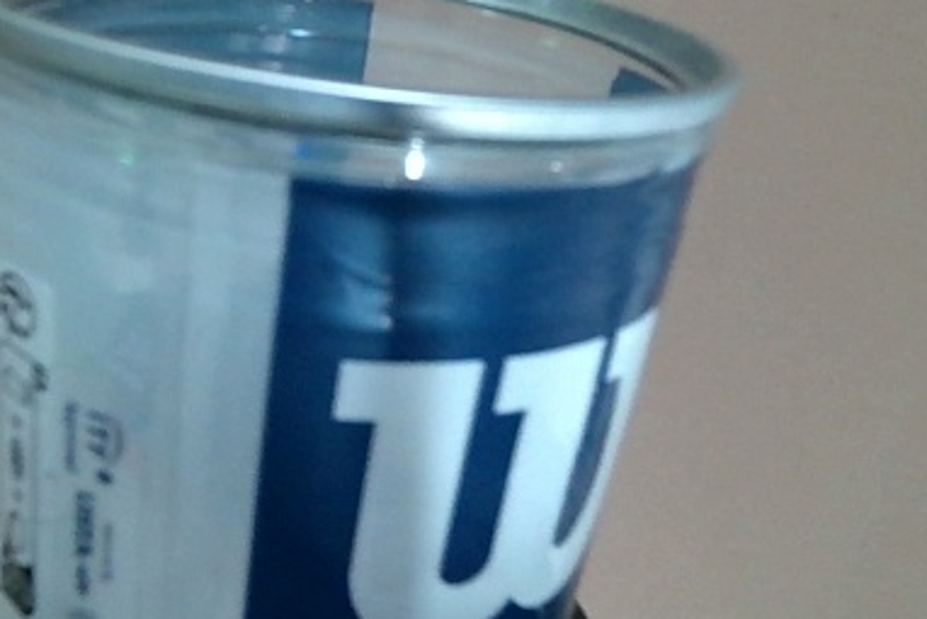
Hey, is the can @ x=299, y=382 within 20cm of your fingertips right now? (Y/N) Y
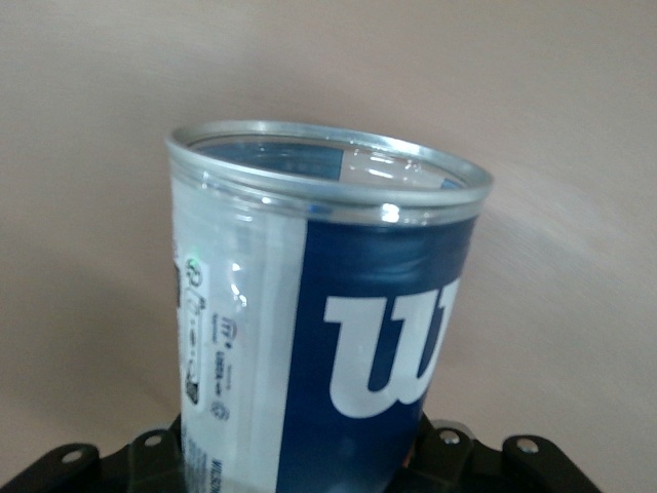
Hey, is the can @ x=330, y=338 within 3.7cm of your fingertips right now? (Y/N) N
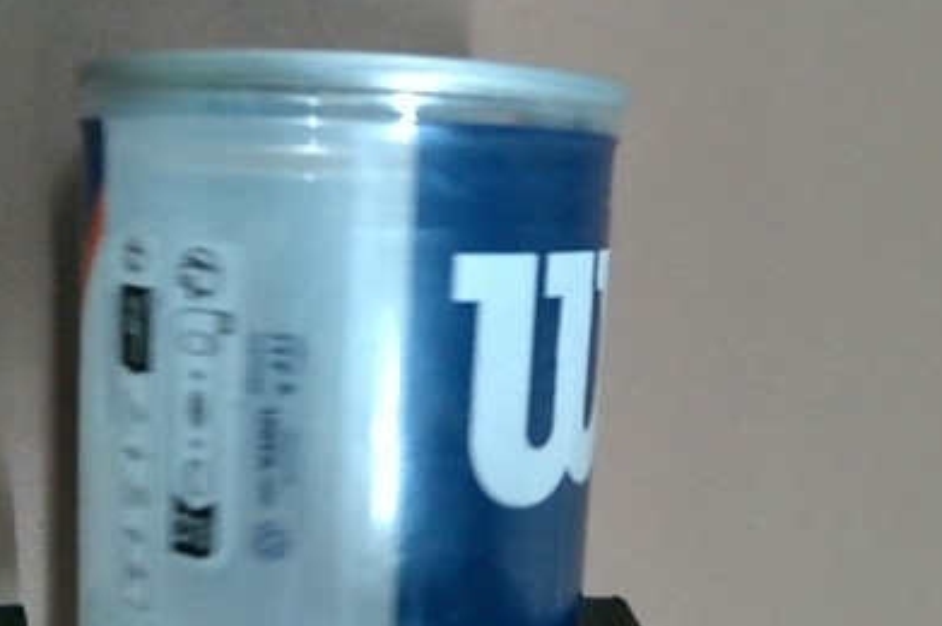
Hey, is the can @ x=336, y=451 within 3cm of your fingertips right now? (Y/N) N
